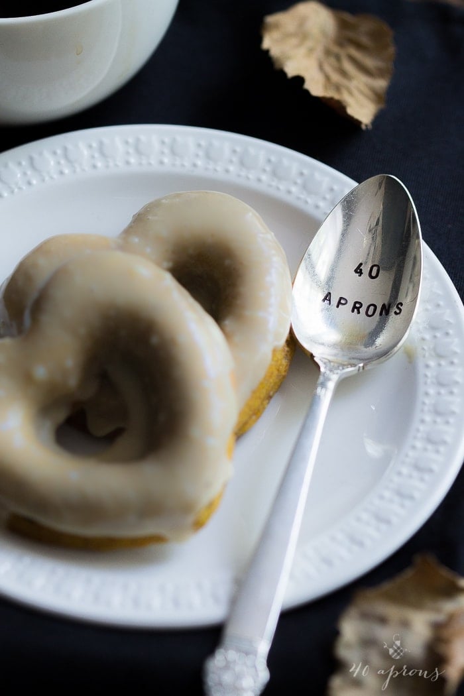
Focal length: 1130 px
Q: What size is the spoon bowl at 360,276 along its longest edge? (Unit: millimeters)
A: 59mm.
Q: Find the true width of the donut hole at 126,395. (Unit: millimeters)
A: 27mm.
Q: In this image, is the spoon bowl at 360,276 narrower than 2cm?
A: Nope.
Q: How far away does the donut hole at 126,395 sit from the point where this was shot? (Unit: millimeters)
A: 296mm.
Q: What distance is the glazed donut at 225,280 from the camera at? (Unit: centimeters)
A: 32cm.
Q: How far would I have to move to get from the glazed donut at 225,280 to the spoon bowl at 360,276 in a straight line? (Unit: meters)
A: 0.05m.
